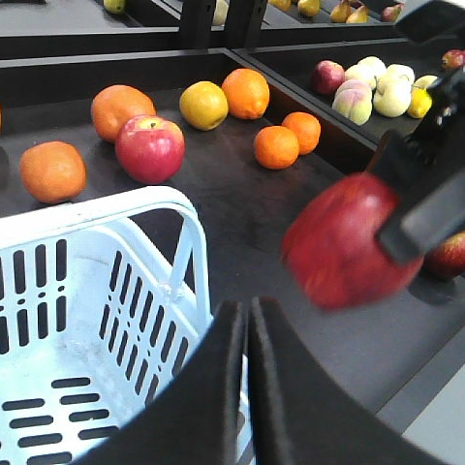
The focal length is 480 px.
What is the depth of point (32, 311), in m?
0.410
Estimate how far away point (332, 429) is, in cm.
6.5
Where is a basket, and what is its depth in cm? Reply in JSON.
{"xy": [75, 322], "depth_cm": 44.2}
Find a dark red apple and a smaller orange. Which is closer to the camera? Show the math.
Dark red apple: at (334, 257), depth ~ 30.6 cm
Smaller orange: at (276, 145), depth ~ 76.0 cm
Depths: 30.6 < 76.0
Answer: dark red apple
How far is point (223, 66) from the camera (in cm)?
99.3
